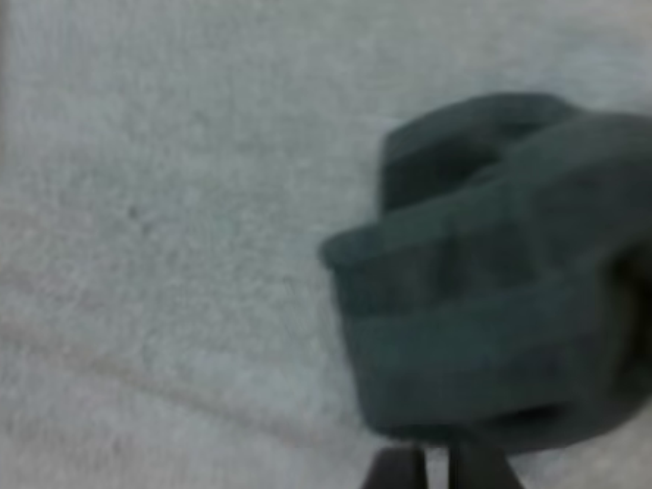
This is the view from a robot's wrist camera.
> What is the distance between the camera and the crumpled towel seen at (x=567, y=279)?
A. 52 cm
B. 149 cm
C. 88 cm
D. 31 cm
D. 31 cm
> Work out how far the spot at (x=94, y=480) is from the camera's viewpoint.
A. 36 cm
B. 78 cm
A. 36 cm
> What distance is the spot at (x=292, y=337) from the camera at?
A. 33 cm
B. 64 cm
A. 33 cm
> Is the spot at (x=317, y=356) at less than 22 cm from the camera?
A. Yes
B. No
B. No
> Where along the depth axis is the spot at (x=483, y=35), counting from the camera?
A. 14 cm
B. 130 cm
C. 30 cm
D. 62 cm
C. 30 cm
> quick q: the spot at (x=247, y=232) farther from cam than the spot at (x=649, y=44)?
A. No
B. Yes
B. Yes
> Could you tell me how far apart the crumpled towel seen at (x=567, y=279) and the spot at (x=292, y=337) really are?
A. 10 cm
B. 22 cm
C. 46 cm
A. 10 cm
